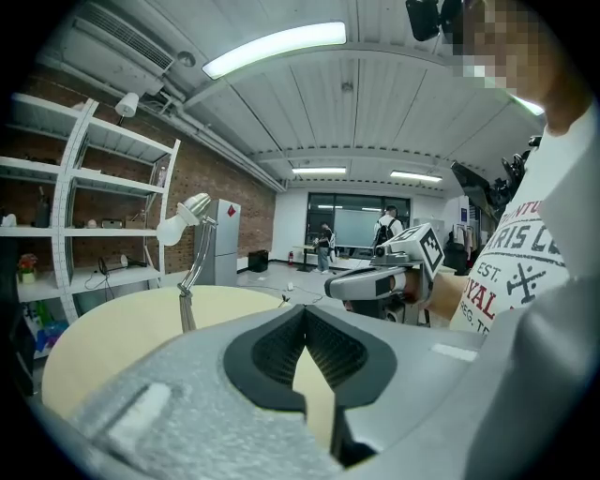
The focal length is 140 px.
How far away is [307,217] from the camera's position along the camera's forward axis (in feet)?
15.936

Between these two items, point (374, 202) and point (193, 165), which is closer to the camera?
point (193, 165)

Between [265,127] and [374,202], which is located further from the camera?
[374,202]

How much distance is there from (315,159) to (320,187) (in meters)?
1.451

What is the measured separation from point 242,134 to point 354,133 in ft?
6.658

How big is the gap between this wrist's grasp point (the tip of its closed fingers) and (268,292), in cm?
253.9

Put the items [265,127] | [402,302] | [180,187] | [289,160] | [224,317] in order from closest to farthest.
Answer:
[402,302]
[224,317]
[180,187]
[265,127]
[289,160]

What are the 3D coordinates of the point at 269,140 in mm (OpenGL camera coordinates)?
(-601, 1929, -2395)

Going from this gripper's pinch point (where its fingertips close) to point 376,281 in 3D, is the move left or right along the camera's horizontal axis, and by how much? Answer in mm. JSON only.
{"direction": "right", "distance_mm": 84}

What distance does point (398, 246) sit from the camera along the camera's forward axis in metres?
0.205

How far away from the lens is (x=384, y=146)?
212.2 centimetres

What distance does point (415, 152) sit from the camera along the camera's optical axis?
2.001m

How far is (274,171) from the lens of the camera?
394.8cm

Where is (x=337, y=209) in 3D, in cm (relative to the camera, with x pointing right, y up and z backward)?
(125.5, 99.8, -467.9)

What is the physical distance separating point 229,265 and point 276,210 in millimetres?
3177

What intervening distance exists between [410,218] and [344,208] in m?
2.254

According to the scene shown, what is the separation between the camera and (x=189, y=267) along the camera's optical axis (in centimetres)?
193.1

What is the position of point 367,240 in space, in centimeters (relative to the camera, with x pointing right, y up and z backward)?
(226.9, -6.2, -446.2)

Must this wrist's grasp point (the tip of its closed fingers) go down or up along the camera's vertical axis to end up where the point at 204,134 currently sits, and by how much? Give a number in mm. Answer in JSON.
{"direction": "up", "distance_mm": 1627}

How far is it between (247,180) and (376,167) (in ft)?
10.561

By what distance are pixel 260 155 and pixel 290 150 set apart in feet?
2.420

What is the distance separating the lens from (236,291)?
2.568 feet

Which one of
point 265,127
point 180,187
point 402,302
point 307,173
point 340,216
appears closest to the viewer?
point 402,302

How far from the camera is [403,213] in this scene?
4.134 metres

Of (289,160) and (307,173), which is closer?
(289,160)

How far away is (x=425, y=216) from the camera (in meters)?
3.641

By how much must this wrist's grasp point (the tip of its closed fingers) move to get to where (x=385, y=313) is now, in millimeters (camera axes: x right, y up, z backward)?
(115, -55, -61)
